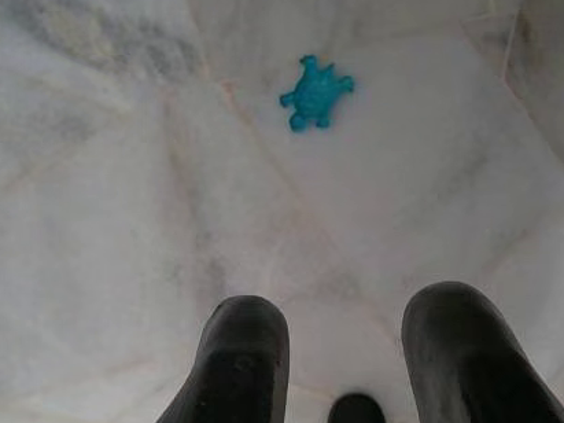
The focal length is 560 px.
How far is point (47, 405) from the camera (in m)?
0.664
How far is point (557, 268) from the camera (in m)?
0.673
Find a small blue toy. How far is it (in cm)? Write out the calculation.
Pixel: (317, 92)
Opposite edges: (291, 127), (333, 65)
Size in pixels = √((333 − 291)² + (127 − 65)²) = 75 px
Actual size ≈ 9.3 cm
Depth = focal length × actual size ÷ size in pixels = 560 × 9.3 ÷ 75 = 69.4 cm
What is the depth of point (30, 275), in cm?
67.6
